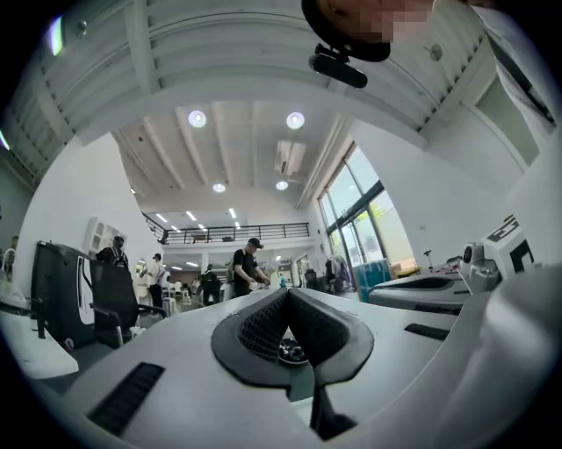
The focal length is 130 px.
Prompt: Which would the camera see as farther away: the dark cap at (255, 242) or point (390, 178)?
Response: Point (390, 178) lies farther out.

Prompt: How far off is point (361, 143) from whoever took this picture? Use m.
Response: 2.90 metres, roughly.

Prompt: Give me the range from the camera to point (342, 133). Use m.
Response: 3.47 metres, roughly.

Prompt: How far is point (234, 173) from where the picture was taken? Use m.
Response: It's about 5.77 metres away.

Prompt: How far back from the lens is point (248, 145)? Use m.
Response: 4.63 metres or so.

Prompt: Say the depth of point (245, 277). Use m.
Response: Approximately 1.73 metres.

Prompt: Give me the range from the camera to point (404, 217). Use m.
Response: It's about 2.08 metres away.

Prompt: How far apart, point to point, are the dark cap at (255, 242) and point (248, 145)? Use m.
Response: 4.38 metres

